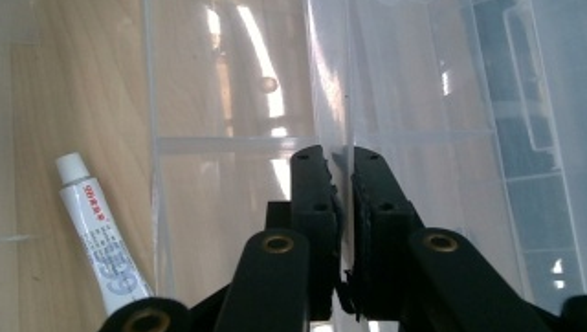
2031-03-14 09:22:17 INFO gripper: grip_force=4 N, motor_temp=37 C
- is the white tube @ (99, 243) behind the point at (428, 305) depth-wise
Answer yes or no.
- Yes
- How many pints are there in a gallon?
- There are 8 pints in a gallon.
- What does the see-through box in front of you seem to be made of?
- Clear plastic
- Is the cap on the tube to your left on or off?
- On
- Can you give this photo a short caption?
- A black gripper reaches over a clear box, with a small printed tube lying to the left.
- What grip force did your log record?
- 4 N
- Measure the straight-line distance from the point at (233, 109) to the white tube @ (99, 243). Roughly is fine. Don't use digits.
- One hundred twenty-eight millimetres
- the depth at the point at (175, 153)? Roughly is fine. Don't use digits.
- Two hundred seventy-nine millimetres
